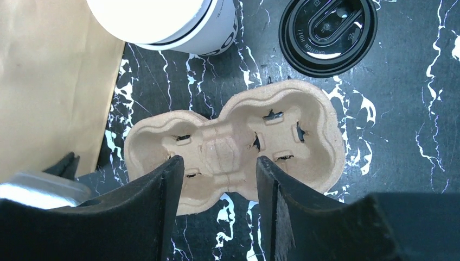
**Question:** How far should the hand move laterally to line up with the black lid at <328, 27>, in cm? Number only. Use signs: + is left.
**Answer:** -10.0

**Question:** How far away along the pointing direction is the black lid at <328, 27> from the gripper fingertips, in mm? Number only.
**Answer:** 130

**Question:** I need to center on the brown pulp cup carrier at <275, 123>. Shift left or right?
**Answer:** right

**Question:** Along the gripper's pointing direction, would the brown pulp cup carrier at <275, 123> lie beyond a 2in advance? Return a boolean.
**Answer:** true

